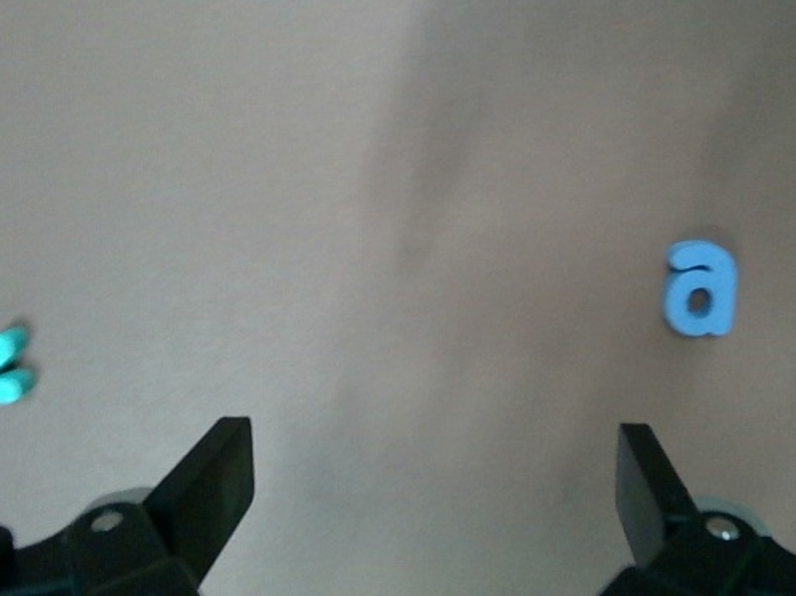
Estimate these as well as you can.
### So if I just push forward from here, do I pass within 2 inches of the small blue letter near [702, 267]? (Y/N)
N.

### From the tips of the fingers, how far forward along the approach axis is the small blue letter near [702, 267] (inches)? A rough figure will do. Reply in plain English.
2 inches along the approach axis.

